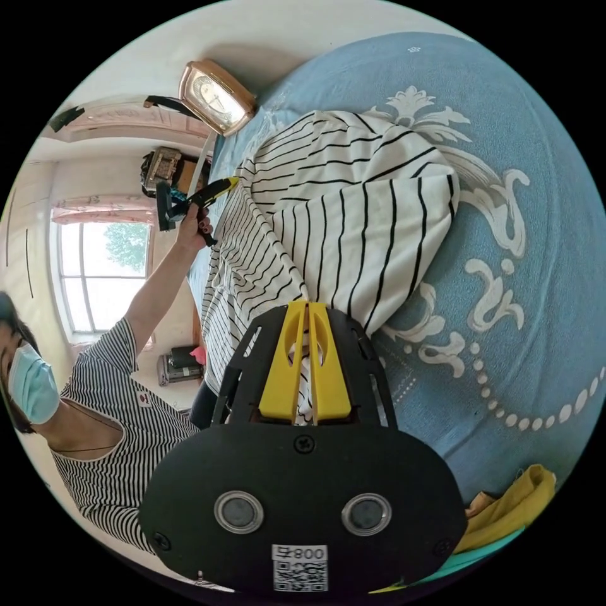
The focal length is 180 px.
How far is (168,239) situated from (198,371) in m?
2.990

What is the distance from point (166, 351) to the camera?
3.675 meters

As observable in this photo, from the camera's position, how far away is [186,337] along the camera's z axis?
153.81 inches

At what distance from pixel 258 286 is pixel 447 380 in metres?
0.312

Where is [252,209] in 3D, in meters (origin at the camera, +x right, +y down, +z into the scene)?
(-0.120, -0.215, 0.345)

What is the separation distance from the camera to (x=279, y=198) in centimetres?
29.2

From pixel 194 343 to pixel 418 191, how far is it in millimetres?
5093

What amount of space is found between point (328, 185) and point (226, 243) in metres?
0.369

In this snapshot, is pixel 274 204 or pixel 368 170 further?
pixel 274 204

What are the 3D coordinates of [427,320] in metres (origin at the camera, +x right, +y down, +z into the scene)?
(0.106, 0.011, 0.135)

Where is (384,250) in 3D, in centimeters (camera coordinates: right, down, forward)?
(7.2, -5.3, 15.0)

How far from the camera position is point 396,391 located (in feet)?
0.497

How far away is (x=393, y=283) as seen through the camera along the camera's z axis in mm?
144

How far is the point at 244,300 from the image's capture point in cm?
35.3

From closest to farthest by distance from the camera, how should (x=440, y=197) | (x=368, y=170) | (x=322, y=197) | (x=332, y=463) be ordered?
(x=332, y=463), (x=440, y=197), (x=368, y=170), (x=322, y=197)

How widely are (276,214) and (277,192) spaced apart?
0.063 m

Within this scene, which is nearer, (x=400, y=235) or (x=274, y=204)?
(x=400, y=235)

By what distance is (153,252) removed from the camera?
2561 millimetres

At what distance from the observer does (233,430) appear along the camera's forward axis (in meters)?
0.047

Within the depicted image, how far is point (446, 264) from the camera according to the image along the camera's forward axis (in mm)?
120

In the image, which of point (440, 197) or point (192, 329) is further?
point (192, 329)

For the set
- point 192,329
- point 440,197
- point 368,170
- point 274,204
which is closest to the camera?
point 440,197

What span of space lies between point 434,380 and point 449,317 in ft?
0.187
